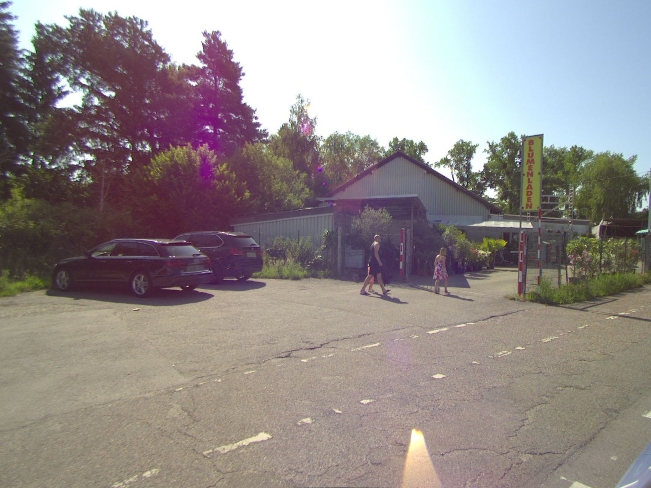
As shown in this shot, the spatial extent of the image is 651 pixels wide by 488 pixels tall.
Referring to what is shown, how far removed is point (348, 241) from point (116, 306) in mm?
12725

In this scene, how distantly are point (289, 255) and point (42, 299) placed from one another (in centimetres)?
899

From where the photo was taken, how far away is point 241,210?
21.5m

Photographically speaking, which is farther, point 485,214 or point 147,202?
point 485,214

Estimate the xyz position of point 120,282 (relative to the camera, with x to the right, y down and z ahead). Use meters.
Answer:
(-5.42, 0.98, 10.95)

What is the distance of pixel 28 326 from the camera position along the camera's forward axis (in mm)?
7268

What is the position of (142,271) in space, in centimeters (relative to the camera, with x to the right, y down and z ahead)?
(-464, 66, 1048)

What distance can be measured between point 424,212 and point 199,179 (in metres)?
14.7

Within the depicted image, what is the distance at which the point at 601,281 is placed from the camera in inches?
496

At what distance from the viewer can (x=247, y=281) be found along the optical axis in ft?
47.4

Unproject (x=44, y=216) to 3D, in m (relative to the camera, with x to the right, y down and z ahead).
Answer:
(-9.72, -0.94, 14.44)

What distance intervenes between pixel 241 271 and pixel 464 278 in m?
8.93

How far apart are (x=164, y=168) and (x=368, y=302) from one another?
537 inches

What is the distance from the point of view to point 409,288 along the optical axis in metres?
13.2

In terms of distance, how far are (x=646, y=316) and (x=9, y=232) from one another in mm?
17070

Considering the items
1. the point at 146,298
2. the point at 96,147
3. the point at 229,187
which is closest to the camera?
the point at 146,298

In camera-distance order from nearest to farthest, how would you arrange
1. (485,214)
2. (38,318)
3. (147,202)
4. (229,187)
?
1. (38,318)
2. (147,202)
3. (229,187)
4. (485,214)

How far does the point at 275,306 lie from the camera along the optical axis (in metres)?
9.59

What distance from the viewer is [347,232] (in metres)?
22.0

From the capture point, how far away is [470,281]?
15385mm

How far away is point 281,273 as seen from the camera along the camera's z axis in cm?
1602

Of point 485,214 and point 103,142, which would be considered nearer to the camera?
point 103,142

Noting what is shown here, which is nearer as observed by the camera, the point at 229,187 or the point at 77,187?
the point at 229,187
